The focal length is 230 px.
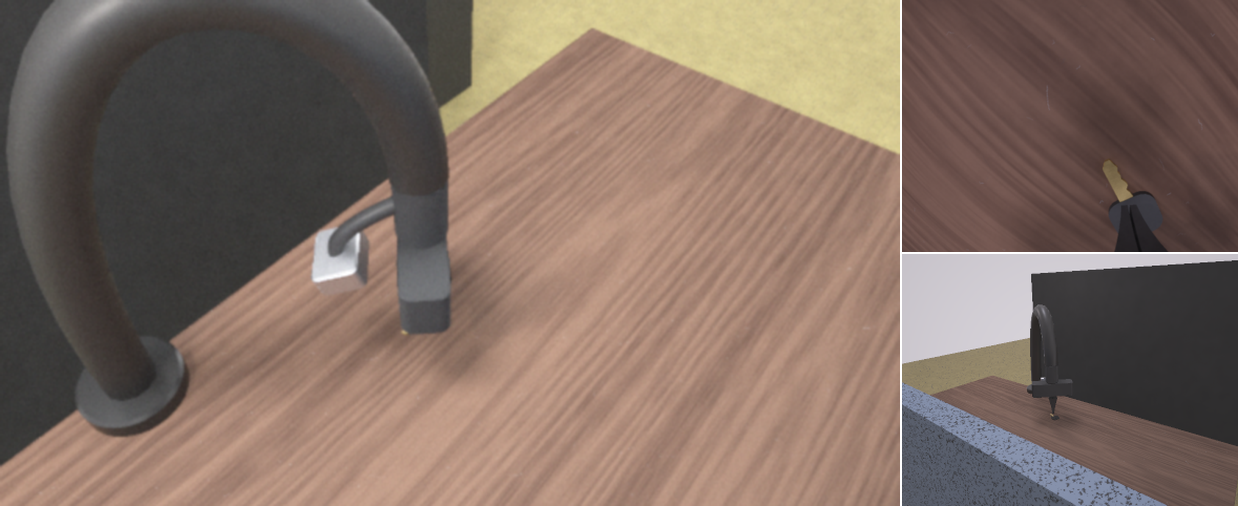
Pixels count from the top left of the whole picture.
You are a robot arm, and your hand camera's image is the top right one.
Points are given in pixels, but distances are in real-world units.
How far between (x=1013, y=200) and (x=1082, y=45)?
84 mm

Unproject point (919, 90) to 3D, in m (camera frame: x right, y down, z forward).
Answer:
(-0.084, -0.021, 0.110)

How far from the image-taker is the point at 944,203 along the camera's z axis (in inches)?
4.90

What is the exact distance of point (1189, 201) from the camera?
0.344 feet

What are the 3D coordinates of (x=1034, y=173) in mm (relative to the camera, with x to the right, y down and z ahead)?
(-18, 23, 111)

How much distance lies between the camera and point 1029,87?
103mm

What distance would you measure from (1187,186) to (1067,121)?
68mm

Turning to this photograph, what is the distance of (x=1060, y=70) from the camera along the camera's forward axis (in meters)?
0.099

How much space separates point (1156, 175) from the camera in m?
0.104

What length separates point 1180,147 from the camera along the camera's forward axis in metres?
0.100

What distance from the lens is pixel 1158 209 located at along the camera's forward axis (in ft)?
0.342

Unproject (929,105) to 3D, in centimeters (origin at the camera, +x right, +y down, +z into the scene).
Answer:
(-7.7, -1.2, 11.1)

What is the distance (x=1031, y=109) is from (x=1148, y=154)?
57 mm

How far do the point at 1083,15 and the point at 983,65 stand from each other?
0.051 metres

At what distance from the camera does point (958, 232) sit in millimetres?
128

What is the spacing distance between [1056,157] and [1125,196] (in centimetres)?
3.8

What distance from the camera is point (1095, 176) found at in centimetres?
10.8
